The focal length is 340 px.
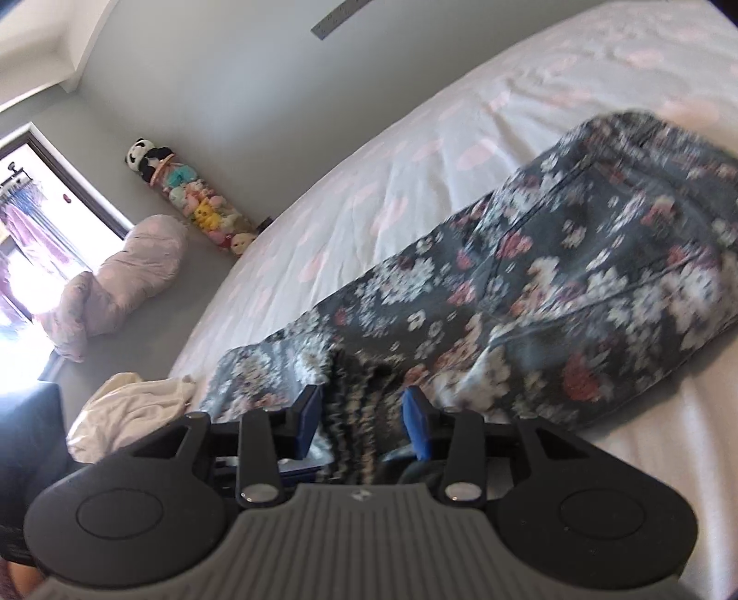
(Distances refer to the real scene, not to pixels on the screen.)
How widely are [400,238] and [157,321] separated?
1720 mm

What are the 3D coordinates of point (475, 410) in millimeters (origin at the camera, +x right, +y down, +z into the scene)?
(51, 45, 145)

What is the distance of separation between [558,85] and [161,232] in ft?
6.478

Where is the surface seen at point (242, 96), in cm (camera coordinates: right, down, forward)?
(-68.0, -121.1, 160.8)

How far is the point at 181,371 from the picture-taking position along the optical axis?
2.640 ft

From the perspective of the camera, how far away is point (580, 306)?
13.8cm

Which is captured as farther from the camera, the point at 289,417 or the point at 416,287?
the point at 416,287

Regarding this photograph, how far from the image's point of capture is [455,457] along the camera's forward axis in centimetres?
6.9

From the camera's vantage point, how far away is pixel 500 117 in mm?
416

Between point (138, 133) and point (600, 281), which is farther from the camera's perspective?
point (138, 133)

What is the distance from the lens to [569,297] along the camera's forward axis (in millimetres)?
149

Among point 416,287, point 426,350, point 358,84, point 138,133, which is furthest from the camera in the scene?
point 138,133

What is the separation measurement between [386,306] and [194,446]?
0.832ft

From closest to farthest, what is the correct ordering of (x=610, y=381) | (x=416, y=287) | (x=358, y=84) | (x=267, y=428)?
(x=267, y=428), (x=610, y=381), (x=416, y=287), (x=358, y=84)

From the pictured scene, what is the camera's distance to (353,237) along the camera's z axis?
1.651 ft

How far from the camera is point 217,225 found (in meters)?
2.029

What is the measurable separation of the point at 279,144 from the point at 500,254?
75.14 inches

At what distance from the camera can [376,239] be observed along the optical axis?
17.35 inches

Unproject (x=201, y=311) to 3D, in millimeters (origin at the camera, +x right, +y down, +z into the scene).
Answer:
(-960, 8, 1905)

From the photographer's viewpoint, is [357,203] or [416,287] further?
[357,203]

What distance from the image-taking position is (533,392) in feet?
0.439

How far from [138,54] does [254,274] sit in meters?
2.020

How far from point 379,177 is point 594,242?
0.519 m
